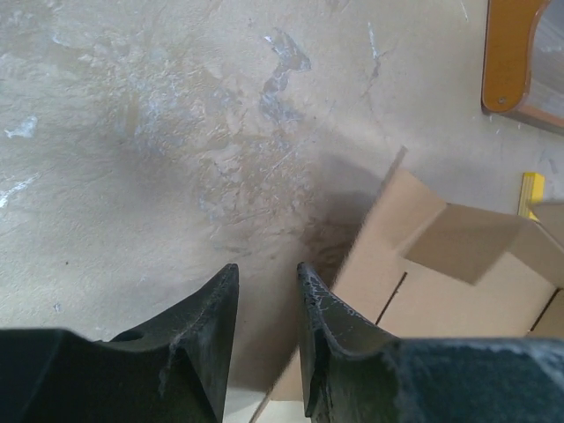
To reach the yellow block @ x=533, y=181, the cardboard @ x=435, y=268 would have to move horizontally in the image, toward the right.
versus the yellow block @ x=533, y=181, the cardboard @ x=435, y=268 in camera depth: closer
In image terms, the vertical direction the yellow block @ x=533, y=181 must move to reach the cardboard @ x=435, y=268 is down.
